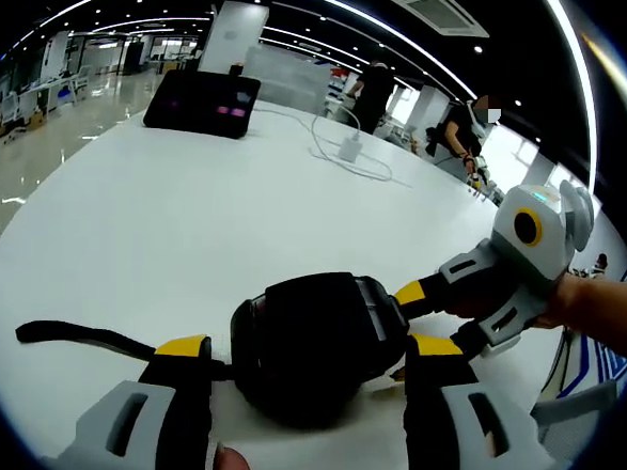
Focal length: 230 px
Depth estimate for point <411, 238>, please. Use m. Reply in plain English.
The camera is separated from point <411, 238> by 0.340 meters.
How far off is point <439, 196> from whoever took this picture? Use m. Reply in plain English.
In this image, the depth of point <439, 196> is roughly 0.662 meters.
Measure how far point <166, 308> and point <411, 238> are from each other. Use m. Reply in plain English.
distance from point <166, 308> to point <411, 238> is roughly 0.339 meters
Tell me the distance from the viewpoint to point <392, 244>. Use m. Reply in plain English.
Looking through the camera, point <392, 244> is about 0.304 meters away.
What's the depth of point <166, 308> in this frame? Use m. Reply in plain English.
The estimated depth of point <166, 308> from the camera is 0.132 meters.
between point <221, 265> and point <348, 228> which is further from camera
Reply in plain English.
Between point <221, 265> and point <348, 228>, the greater distance from the camera belongs to point <348, 228>.
How far away from the viewer does point <499, 224> sit? Use m. Reply in plain English.
In this image, the depth of point <499, 224> is roughly 0.130 meters.
Measure how far point <392, 244> and point <499, 224> are from each other. Use m. Reply in plain English.
The distance separating point <392, 244> and point <499, 224> is roughly 0.178 meters.
